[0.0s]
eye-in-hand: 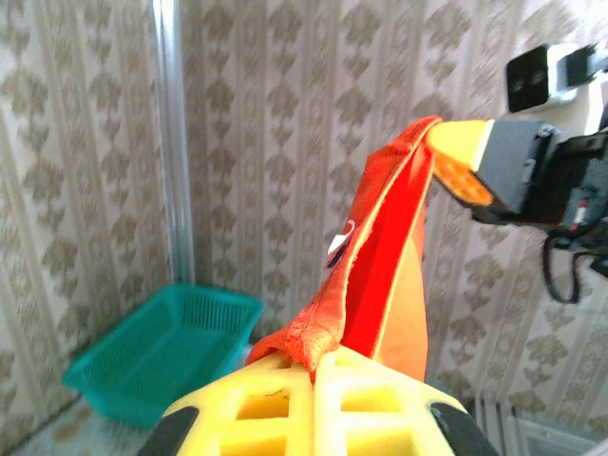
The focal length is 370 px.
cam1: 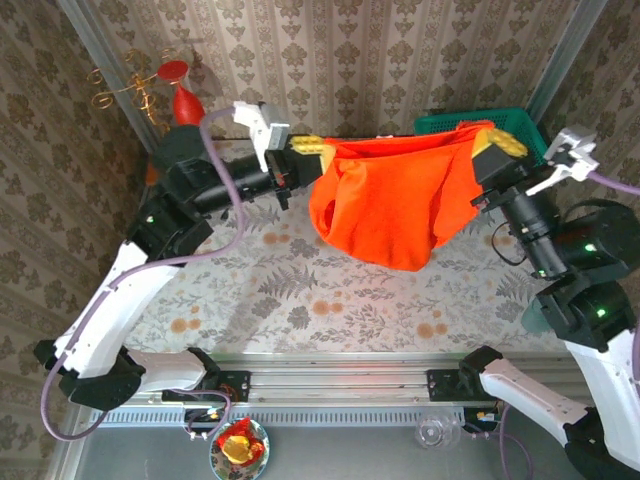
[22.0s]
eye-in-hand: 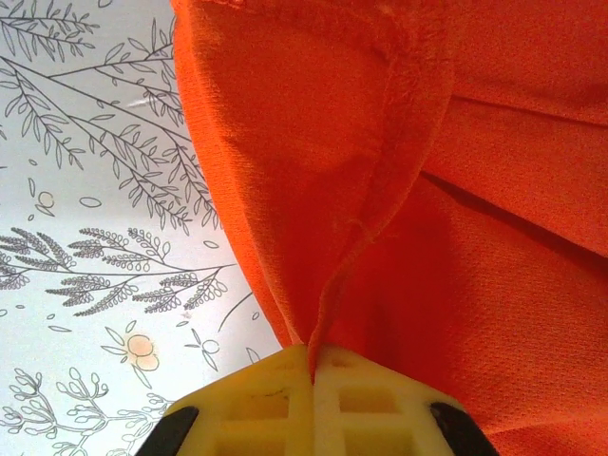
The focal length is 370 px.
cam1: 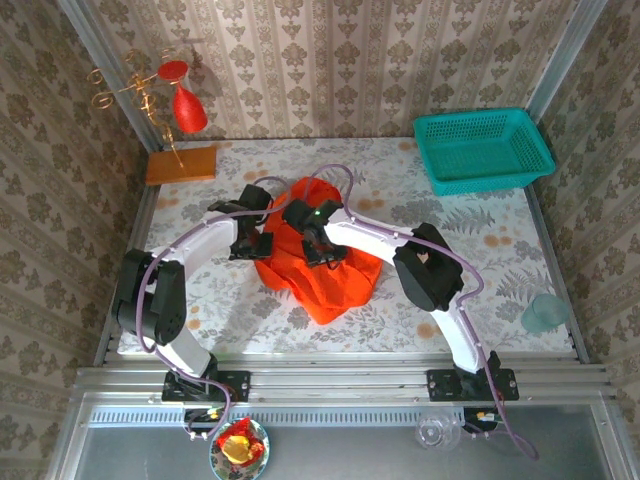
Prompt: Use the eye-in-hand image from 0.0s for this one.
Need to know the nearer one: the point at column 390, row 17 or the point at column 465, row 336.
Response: The point at column 390, row 17 is in front.

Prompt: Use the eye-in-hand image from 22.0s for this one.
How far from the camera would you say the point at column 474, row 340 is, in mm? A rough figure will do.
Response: Roughly 106 mm.

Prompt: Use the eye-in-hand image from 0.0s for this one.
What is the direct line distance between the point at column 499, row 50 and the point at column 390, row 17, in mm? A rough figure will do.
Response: Somewhere around 179 mm.

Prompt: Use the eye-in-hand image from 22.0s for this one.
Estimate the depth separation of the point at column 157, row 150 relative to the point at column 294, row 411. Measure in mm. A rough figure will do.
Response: About 70 mm further away.

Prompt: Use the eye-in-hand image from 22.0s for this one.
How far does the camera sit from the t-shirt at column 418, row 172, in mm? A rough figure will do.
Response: 120 mm from the camera.

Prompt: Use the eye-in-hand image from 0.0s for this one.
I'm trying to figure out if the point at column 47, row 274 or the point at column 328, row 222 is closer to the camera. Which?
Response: The point at column 47, row 274 is closer to the camera.

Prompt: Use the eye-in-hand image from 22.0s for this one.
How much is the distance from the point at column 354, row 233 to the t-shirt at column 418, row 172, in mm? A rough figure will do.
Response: My estimate is 29 mm.

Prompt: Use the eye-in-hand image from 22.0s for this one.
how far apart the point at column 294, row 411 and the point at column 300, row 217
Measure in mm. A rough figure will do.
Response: I'd say 65 mm.

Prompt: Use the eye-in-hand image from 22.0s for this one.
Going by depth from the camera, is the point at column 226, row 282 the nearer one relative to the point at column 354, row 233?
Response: Nope

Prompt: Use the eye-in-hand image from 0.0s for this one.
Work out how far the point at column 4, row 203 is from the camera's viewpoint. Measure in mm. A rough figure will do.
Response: Maybe 541 mm.

